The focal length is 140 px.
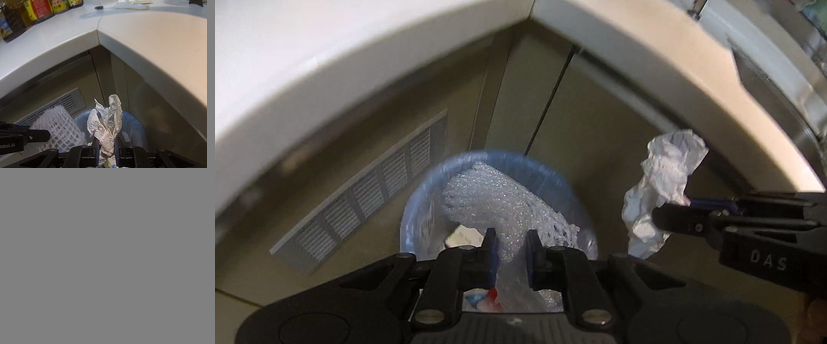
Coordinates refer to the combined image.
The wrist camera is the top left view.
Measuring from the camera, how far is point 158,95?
8.81 inches

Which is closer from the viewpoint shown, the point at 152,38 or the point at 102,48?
the point at 152,38

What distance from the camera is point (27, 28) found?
0.535 meters

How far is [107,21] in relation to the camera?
31.4 centimetres

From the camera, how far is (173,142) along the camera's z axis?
0.224m

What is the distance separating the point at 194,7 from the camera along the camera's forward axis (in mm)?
384

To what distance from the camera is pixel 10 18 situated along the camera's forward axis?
0.423 m

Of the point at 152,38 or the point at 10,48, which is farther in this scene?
the point at 10,48

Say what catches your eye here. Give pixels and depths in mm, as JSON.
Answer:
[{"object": "countertop", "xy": [164, 37], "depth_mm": 215}, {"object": "crumpled paper", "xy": [107, 123], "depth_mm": 135}]

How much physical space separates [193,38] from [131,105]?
23.8cm

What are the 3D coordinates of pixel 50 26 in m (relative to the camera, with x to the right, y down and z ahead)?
(-0.174, -0.197, 0.423)

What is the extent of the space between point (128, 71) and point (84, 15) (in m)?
0.253

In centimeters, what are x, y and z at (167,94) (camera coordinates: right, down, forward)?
(7.9, 1.1, 16.2)

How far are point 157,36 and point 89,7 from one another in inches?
14.80

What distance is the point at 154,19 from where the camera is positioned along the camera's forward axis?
28.7 centimetres

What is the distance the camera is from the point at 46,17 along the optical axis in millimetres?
531

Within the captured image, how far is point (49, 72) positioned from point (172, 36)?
0.263m

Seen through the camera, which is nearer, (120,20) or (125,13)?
(120,20)
